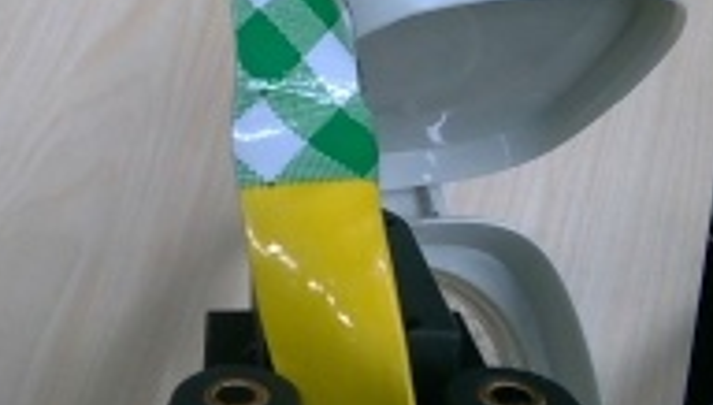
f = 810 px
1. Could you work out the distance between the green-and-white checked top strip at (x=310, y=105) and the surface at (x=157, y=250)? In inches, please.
8.1in
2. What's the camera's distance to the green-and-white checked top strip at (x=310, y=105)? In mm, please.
The depth is 90mm.
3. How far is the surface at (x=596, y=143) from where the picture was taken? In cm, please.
The camera is 34.6cm from the surface at (x=596, y=143).
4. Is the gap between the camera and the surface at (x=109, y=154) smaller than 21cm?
Nope.
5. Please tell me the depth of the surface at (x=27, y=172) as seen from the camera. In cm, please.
The depth is 27.8cm.
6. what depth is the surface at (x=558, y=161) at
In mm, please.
It's roughly 338mm from the lens.
